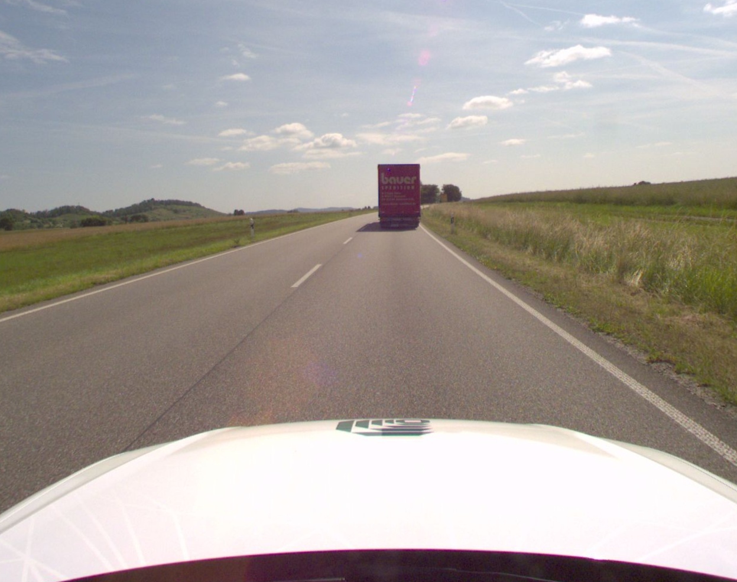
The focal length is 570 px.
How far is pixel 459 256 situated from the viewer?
54.9 feet

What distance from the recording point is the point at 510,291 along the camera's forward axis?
396 inches

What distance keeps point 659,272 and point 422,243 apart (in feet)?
42.4

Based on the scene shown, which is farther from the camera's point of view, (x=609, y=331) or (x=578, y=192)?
(x=578, y=192)

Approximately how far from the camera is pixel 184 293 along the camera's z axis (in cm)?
1050

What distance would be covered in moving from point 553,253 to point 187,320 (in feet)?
34.0

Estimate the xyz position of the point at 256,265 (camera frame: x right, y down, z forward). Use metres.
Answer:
(-2.92, -0.69, 15.09)

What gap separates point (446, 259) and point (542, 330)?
8781mm

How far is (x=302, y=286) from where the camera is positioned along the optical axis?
10933mm

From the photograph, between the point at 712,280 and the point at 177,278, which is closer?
the point at 712,280

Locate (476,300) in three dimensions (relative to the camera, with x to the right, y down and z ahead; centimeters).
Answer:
(170, 12, 912)

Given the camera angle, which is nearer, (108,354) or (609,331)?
(108,354)

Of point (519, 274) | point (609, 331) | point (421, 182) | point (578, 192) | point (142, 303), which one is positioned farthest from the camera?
point (578, 192)

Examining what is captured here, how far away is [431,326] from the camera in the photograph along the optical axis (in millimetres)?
7379

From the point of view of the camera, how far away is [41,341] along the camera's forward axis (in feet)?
22.9

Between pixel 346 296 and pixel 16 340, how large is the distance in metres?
4.67

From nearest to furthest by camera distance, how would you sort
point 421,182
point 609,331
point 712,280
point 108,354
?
1. point 108,354
2. point 609,331
3. point 712,280
4. point 421,182

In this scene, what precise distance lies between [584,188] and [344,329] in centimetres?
4008

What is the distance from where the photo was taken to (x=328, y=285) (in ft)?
35.7

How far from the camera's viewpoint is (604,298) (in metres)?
8.92

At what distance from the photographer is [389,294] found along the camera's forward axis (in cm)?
983

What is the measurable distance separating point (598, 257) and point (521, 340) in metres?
6.78

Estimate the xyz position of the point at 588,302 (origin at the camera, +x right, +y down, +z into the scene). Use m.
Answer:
(3.26, 0.15, 8.56)
